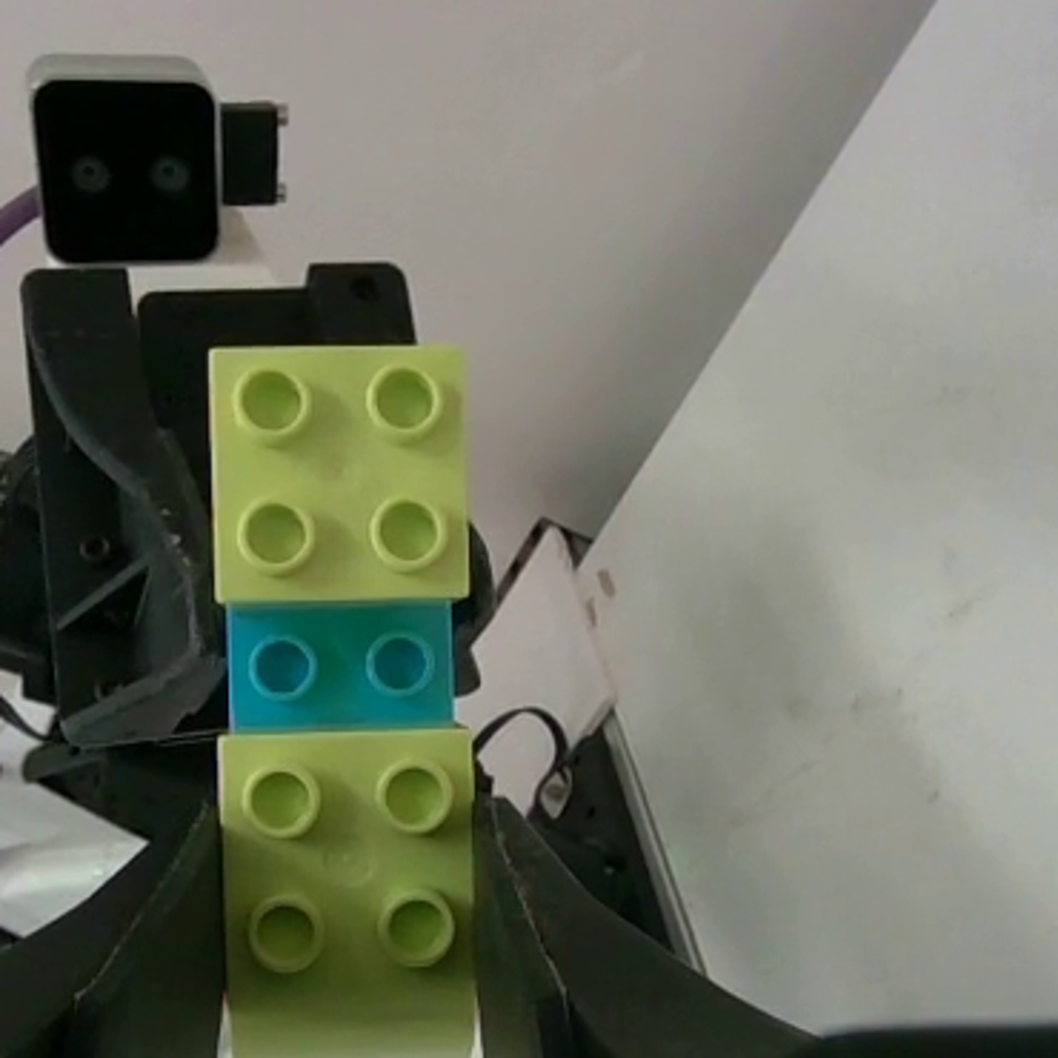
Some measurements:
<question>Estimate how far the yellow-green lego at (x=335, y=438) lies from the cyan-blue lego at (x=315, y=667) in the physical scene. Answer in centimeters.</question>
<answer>2.9</answer>
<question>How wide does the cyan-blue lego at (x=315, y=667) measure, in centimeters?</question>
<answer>1.6</answer>
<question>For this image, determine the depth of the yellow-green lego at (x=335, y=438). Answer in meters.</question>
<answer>0.144</answer>
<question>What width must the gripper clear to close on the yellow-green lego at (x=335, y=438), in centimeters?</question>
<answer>3.1</answer>
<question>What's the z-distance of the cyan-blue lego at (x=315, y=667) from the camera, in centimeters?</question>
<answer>14.4</answer>
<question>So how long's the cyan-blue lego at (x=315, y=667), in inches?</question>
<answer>1.1</answer>
